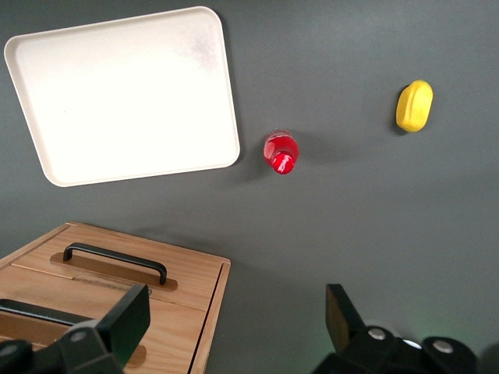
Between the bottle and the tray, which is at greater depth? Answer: the tray
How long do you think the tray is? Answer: about 377 mm
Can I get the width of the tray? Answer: about 269 mm
